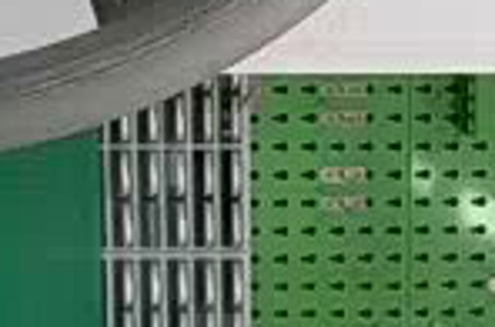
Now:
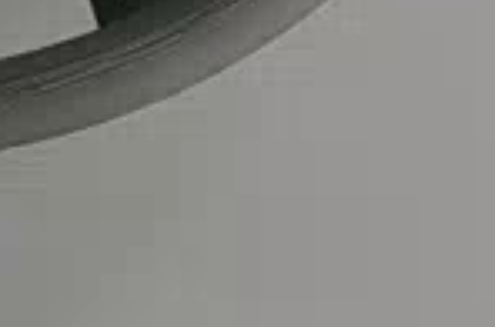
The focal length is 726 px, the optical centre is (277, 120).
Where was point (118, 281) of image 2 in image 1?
out of view
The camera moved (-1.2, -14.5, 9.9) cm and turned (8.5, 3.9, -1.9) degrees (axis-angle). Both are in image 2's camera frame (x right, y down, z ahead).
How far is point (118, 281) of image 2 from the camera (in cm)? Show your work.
Same point in image 1: out of view, so can't triangulate
Estimated depth ≈ 28.3 cm
